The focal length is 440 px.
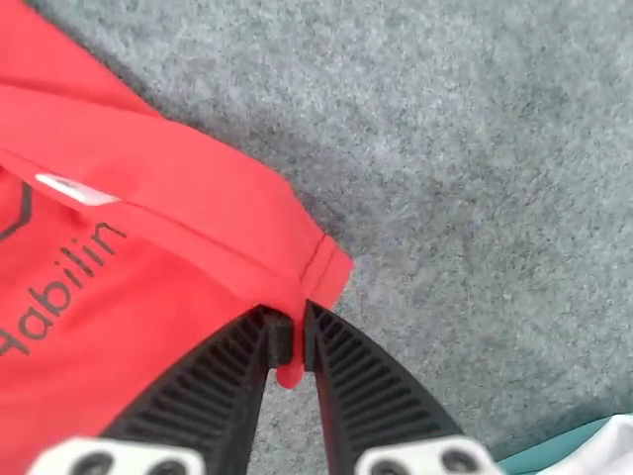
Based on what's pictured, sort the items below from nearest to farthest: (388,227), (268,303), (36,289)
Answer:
(268,303), (36,289), (388,227)

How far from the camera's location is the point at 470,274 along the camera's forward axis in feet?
0.702

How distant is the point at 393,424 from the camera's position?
0.279ft

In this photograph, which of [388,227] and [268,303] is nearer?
[268,303]

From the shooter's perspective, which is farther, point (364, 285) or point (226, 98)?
point (364, 285)

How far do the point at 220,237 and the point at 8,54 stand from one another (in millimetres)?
101

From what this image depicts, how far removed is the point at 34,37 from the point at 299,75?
0.316 feet

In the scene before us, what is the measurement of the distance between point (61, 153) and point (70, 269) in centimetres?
4.6

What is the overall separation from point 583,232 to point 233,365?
0.191 m

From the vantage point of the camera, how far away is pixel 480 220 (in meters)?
0.209

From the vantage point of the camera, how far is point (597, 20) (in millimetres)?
198

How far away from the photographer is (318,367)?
0.110m

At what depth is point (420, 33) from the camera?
0.188 m

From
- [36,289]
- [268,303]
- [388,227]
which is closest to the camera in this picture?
[268,303]

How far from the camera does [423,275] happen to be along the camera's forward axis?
0.210m

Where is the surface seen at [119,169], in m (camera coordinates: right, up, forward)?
(-0.069, 0.023, 0.148)

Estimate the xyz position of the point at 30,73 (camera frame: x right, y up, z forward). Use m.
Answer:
(-0.105, 0.058, 0.157)

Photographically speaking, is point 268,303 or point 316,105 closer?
point 268,303

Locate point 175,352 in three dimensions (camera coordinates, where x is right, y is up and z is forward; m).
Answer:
(-0.061, -0.046, 0.181)

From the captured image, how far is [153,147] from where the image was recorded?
150mm

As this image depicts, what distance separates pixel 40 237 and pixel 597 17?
24.9 cm

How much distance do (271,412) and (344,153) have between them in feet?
0.413

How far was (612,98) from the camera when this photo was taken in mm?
206
